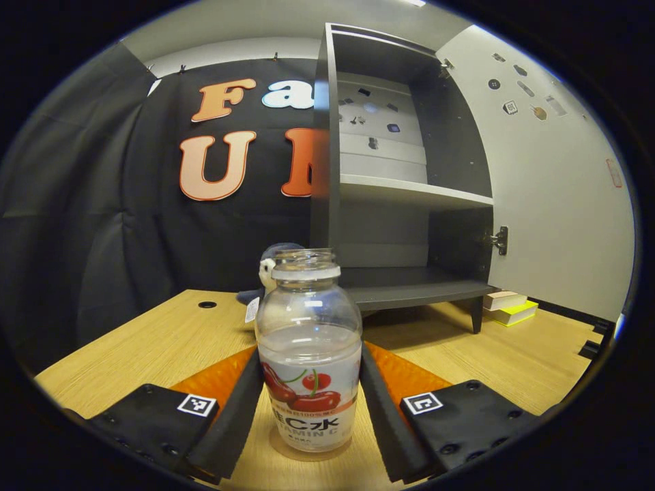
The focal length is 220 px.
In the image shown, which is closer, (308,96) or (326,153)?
(326,153)

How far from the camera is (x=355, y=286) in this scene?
397 millimetres

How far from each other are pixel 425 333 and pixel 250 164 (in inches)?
33.16

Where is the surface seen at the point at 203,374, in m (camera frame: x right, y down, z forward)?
(-0.065, 0.080, 0.084)

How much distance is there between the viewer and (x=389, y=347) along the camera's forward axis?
0.38 metres

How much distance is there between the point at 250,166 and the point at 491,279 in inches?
33.91

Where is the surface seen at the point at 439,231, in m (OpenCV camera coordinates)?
(0.334, -0.047, 0.590)

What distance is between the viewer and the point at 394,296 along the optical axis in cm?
32.8

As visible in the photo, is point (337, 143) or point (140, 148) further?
point (140, 148)

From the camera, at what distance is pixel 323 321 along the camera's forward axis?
0.10 meters

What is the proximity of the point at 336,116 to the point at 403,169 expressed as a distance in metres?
0.42

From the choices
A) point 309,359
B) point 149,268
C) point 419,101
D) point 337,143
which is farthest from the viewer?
point 149,268

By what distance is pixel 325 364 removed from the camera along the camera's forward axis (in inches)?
3.68

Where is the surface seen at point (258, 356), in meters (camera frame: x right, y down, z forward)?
(-0.041, 0.079, 0.114)

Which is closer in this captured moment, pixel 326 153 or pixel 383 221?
pixel 326 153

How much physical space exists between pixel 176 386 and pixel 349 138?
2.411 ft

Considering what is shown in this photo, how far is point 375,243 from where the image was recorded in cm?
61.7

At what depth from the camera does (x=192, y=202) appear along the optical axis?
72.9cm

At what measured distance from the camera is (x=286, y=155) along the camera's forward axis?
76.2 cm

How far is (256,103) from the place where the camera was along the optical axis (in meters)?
0.74

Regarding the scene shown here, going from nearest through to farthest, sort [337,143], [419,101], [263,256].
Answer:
[337,143], [263,256], [419,101]

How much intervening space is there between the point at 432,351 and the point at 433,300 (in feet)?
0.45

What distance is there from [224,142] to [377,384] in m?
0.96
